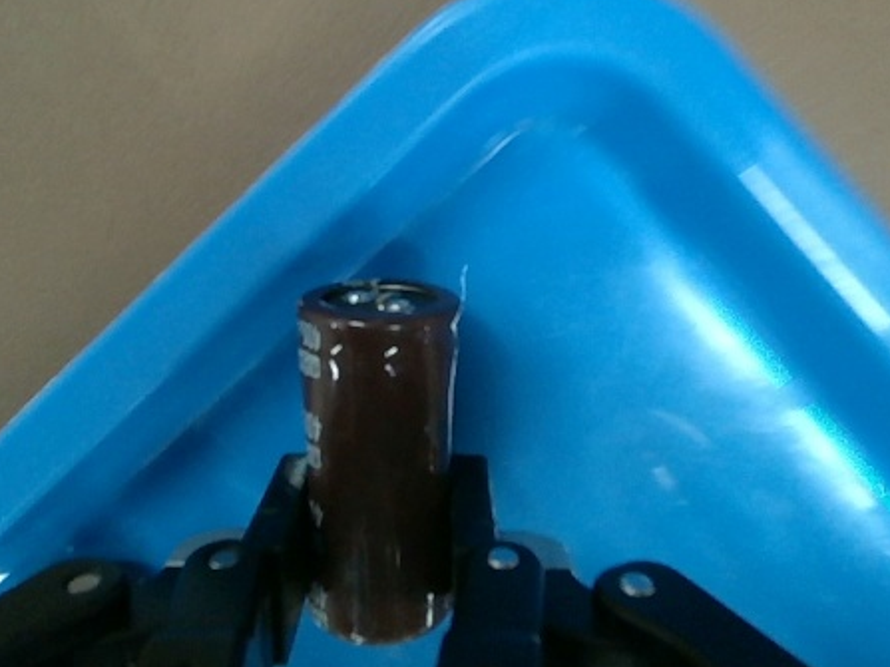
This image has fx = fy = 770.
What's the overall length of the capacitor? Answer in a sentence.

Measured along its longest side, the capacitor is about 0.064 meters.

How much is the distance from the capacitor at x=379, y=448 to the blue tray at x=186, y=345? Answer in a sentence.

A string stretched from the capacitor to the blue tray would measure 0.039 meters.

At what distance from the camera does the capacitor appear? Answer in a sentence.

From the viewpoint of this photo, the capacitor is 0.129 meters away.

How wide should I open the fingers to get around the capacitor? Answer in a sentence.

In reality, the capacitor is 0.025 meters wide.

